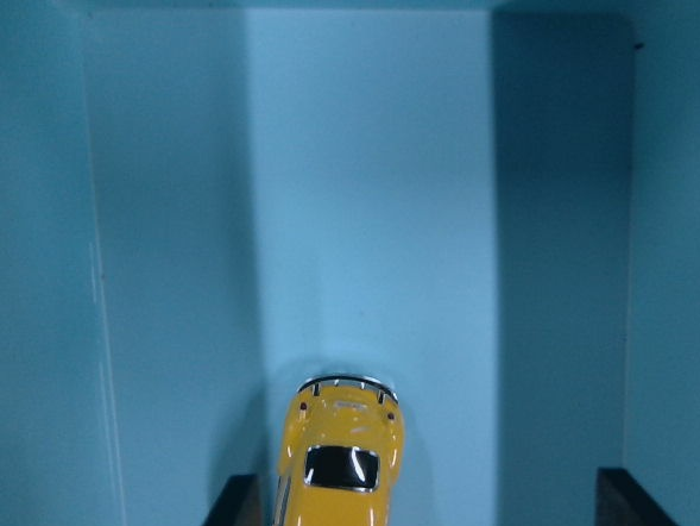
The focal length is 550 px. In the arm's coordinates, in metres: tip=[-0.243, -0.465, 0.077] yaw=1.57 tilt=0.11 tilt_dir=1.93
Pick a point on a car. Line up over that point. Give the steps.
Car: at (339, 463)
Where the gripper would land: (398, 426)
Error right in the image ≈ -0.024 m
Error up in the image ≈ -0.007 m
Image right, in the arm's axes = (cos(yaw), sin(yaw)) = (cos(1.57), sin(1.57)) = (0.001, 1.000)
Image up, in the arm's axes = (-sin(yaw), cos(yaw)) = (-1.000, 0.001)
Move = error right × image right + error up × image up = -0.024 × (0.001, 1.000) + (-0.007) × (-1.000, 0.001) = (0.007, -0.024) m
New position = tip + move = (-0.243, -0.465) + (0.007, -0.024) = (-0.236, -0.489) m
Distance to move = √(0.007² + (-0.024)²) = 0.025 m
Lined up before moving (within 0.02 m)? 0.025 ≥ 0.02, so no
